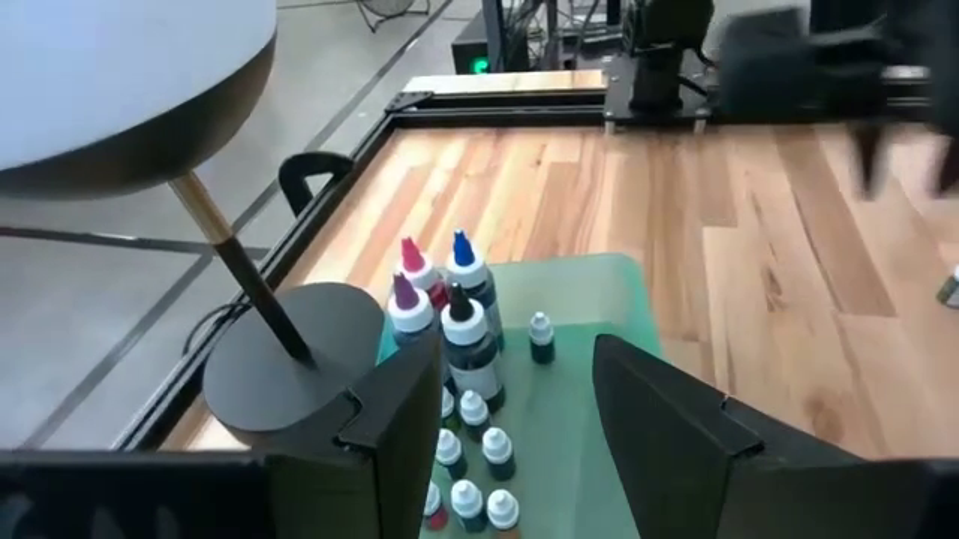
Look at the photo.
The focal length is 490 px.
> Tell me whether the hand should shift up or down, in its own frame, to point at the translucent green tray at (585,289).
down
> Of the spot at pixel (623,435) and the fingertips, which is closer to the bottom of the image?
The spot at pixel (623,435).
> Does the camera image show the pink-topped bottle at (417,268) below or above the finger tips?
Above.
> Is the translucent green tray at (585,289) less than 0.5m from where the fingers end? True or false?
True.
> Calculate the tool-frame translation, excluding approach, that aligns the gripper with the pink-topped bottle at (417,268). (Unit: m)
0.056 to the left / 0.055 down
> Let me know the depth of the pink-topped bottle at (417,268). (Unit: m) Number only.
0.334
